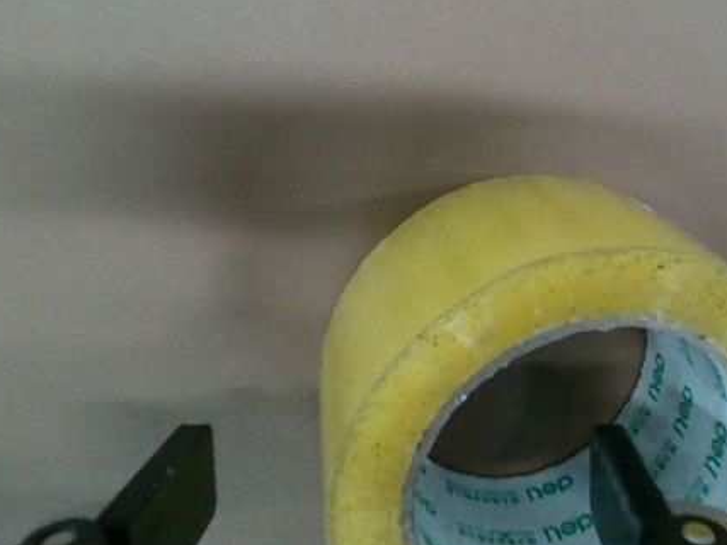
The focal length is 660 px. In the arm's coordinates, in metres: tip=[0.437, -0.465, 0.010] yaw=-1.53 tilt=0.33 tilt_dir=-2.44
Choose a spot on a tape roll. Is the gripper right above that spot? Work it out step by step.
Tape roll: pixel (567, 382)
Where the gripper would land: (403, 441)
Gap right in the picture ≈ 0.047 m
Gap up in the picture ≈ 0.004 m
Picture right, in the arm's axes = (cos(yaw), sin(yaw)) = (cos(-1.53), sin(-1.53)) = (0.041, -0.999)
Picture up, in the arm's axes = (-sin(yaw), cos(yaw)) = (0.999, 0.041)
Move = gap right × picture right + gap up × picture up = 0.047 × (0.041, -0.999) + 0.004 × (0.999, 0.041) = (0.006, -0.047) m
Target = tip + move = (0.437, -0.465) + (0.006, -0.047) = (0.443, -0.512) m
Distance to move = √(0.006² + (-0.047)²) = 0.047 m
Lined up (within 0.02 m)? 0.047 ≥ 0.02, so no
